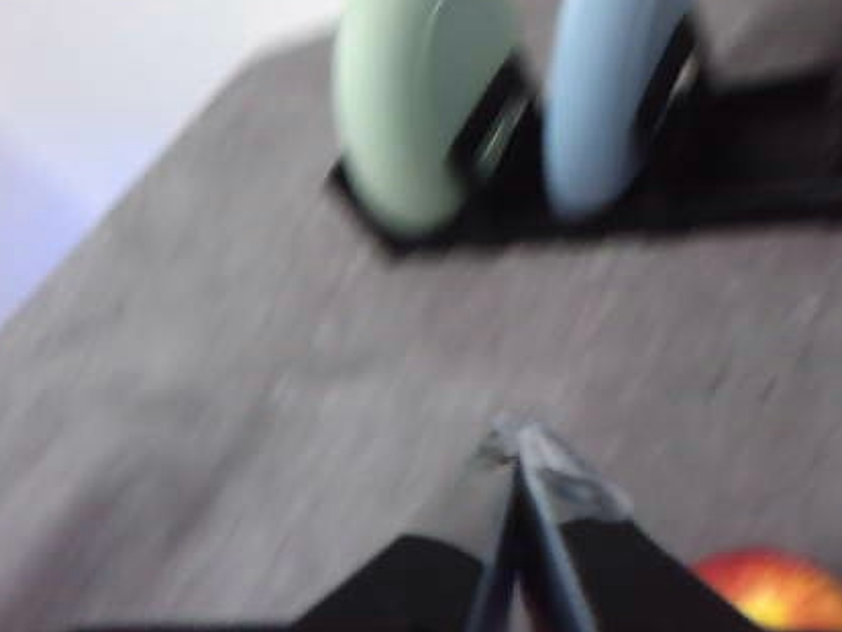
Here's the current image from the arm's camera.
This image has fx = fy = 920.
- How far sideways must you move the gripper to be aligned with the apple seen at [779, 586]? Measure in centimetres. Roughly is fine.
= 8 right
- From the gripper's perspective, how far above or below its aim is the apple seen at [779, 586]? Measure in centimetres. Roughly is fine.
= 12 down
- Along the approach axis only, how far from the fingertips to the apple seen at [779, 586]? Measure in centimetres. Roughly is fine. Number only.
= 11
